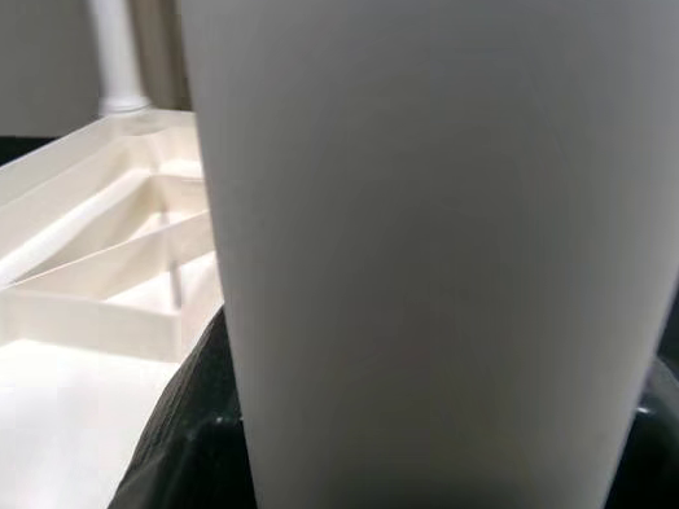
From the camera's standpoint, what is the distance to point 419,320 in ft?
0.18

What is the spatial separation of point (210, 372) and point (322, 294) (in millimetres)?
20

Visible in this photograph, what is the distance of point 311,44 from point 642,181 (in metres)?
0.03

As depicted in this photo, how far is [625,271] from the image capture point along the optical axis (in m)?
0.05

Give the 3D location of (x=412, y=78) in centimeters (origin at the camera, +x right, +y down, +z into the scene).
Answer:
(0.6, -1.5, 4.3)

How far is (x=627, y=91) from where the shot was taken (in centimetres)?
4.3

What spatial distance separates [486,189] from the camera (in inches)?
1.83

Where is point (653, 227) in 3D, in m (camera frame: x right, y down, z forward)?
(0.031, -0.003, 0.051)

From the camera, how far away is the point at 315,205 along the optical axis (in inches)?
1.97

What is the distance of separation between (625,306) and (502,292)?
1.5 centimetres

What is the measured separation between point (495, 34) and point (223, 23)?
0.02 meters

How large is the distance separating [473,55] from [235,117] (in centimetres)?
2.3

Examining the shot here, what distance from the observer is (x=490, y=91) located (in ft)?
0.14

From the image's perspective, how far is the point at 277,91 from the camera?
0.05 metres

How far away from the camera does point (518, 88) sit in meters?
0.04

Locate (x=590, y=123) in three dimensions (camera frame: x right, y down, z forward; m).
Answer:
(0.022, -0.011, 0.044)

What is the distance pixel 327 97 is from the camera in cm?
4.5

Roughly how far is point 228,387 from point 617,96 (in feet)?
0.17
